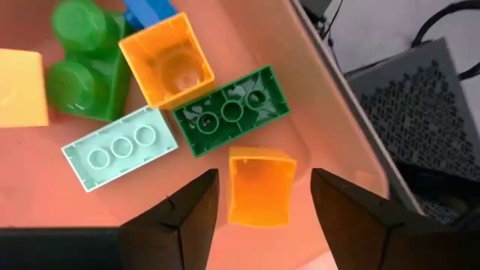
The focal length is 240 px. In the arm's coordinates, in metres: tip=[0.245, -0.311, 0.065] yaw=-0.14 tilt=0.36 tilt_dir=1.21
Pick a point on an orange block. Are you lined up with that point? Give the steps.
Orange block: at (262, 166)
Where the gripper would land: (260, 174)
Offset right in the picture ~ 0.002 m
Offset up in the picture ~ 0.003 m
Picture right, in the arm's axes = (cos(yaw), sin(yaw)) = (cos(-0.14), sin(-0.14)) = (0.990, -0.140)
Picture up, in the arm's axes = (-sin(yaw), cos(yaw)) = (0.140, 0.990)
Move = offset right * picture right + offset up * picture up = 0.002 * (0.990, -0.140) + 0.003 * (0.140, 0.990) = (0.002, 0.003) m
Goal = tip + move = (0.245, -0.311) + (0.002, 0.003) = (0.247, -0.308) m
Distance to move = sqrt(0.002**2 + 0.003**2) = 0.004 m
Lined up (within 0.02 m)? 0.004 < 0.02, so yes
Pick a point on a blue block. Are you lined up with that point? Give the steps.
Blue block: at (147, 11)
Where the gripper would land: (260, 174)
Offset right in the picture ~ -0.058 m
Offset up in the picture ~ 0.082 m
Picture right, in the arm's axes = (cos(yaw), sin(yaw)) = (cos(-0.14), sin(-0.14)) = (0.990, -0.140)
Picture up, in the arm's axes = (-sin(yaw), cos(yaw)) = (0.140, 0.990)
Move = offset right * picture right + offset up * picture up = -0.058 * (0.990, -0.140) + 0.082 * (0.140, 0.990) = (-0.046, 0.089) m
Goal = tip + move = (0.245, -0.311) + (-0.046, 0.089) = (0.199, -0.222) m
Distance to move = sqrt((-0.046)**2 + 0.089**2) = 0.100 m
Lined up (within 0.02 m)? 0.100 >= 0.02, so no
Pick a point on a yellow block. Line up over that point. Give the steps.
Yellow block: at (24, 112)
Where the gripper would land: (260, 174)
Offset right in the picture ~ -0.103 m
Offset up in the picture ~ 0.028 m
Picture right, in the arm's axes = (cos(yaw), sin(yaw)) = (cos(-0.14), sin(-0.14)) = (0.990, -0.140)
Picture up, in the arm's axes = (-sin(yaw), cos(yaw)) = (0.140, 0.990)
Move = offset right * picture right + offset up * picture up = -0.103 * (0.990, -0.140) + 0.028 * (0.140, 0.990) = (-0.098, 0.042) m
Goal = tip + move = (0.245, -0.311) + (-0.098, 0.042) = (0.147, -0.269) m
Distance to move = sqrt((-0.098)**2 + 0.042**2) = 0.107 m
Lined up to begin with (within 0.02 m)? 0.107 >= 0.02, so no
